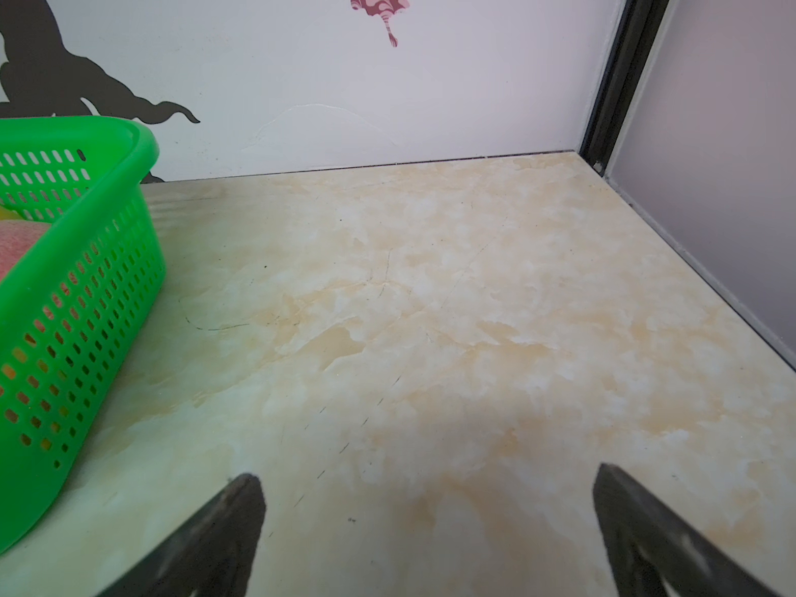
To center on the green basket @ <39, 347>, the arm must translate left.
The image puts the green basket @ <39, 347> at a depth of 15.0 centimetres.
